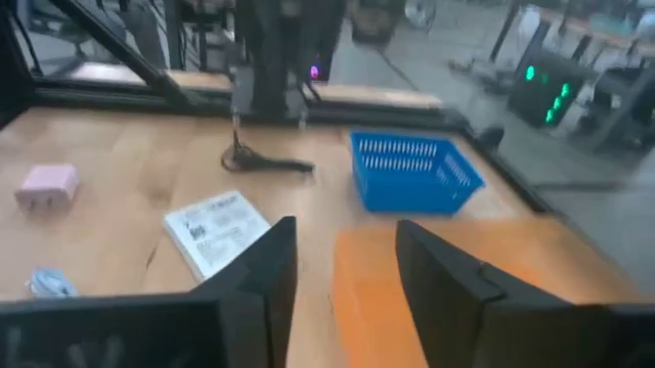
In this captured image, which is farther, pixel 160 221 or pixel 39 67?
pixel 39 67

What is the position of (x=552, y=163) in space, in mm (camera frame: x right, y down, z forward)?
(1710, -142, 2512)

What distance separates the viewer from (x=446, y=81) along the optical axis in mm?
3706

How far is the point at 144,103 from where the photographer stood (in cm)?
51.0

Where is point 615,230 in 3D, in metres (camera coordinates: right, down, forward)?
(1.704, 0.287, 1.952)

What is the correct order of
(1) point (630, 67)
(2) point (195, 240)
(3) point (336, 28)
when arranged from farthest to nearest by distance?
(1) point (630, 67) → (2) point (195, 240) → (3) point (336, 28)

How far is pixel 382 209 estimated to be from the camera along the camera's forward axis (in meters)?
0.412

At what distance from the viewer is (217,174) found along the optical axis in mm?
426

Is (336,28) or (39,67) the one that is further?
(39,67)

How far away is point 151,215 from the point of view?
1.157 ft

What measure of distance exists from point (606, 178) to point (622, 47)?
42.36 inches

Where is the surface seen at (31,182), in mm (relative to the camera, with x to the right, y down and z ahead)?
(-289, 1, 325)

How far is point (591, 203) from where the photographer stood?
7.048ft

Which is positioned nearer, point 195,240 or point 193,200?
point 195,240

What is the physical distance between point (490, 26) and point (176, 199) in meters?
4.722

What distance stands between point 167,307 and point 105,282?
31.0cm

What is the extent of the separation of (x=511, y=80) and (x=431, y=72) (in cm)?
85.0

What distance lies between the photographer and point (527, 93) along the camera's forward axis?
3.150 meters

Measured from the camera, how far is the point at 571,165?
254.3 cm

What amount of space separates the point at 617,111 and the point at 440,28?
2486mm

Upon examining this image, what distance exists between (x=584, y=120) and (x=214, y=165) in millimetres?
3627

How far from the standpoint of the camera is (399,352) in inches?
10.88

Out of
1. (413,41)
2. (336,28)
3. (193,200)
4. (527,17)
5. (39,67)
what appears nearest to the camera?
(336,28)
